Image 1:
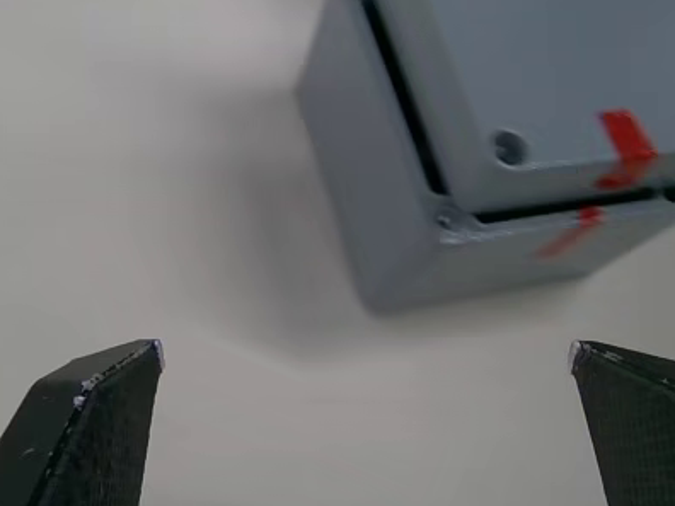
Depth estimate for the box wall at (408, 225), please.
141 mm
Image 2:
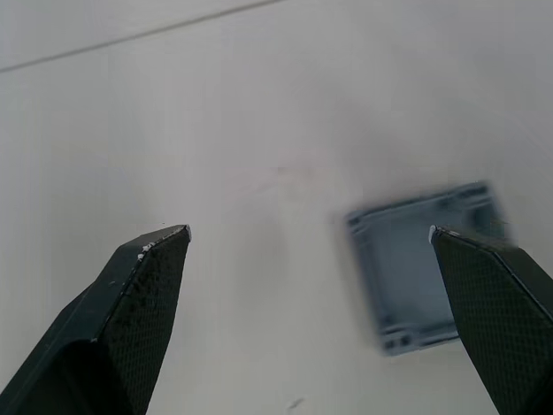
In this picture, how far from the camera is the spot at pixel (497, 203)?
183 mm
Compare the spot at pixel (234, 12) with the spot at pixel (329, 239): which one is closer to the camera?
the spot at pixel (329, 239)
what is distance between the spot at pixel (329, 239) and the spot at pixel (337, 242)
5 mm
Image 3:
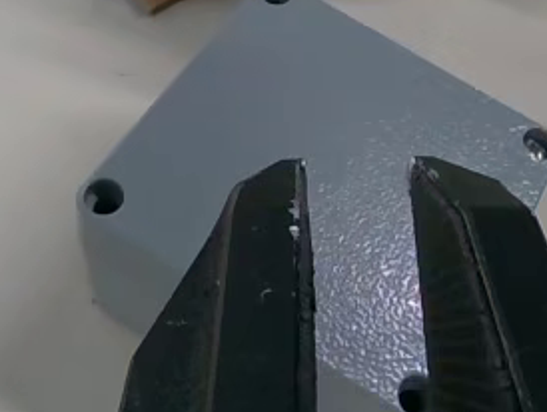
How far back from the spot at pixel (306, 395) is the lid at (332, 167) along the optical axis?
99 mm
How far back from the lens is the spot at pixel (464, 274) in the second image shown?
82 mm
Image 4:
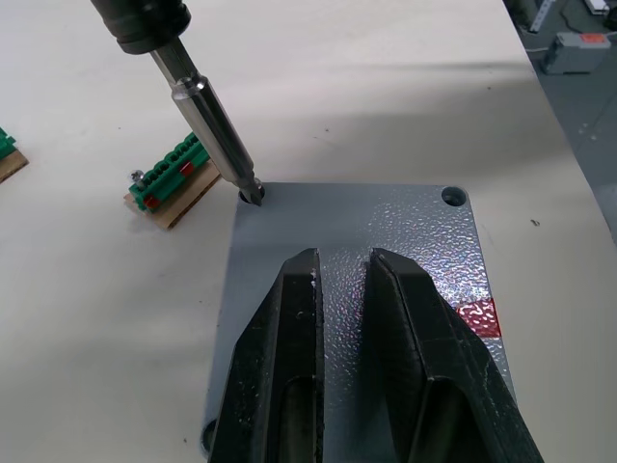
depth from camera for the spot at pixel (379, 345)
85 mm
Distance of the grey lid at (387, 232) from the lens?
107 mm
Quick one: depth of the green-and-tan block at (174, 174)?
174 mm
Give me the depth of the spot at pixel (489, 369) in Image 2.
71 mm
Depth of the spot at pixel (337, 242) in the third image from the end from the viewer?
189 mm
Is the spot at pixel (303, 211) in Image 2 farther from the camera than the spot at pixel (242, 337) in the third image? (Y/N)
Y
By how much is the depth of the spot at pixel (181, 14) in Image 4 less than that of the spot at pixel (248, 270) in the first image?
87 mm
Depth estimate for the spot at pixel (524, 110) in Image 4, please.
217 mm
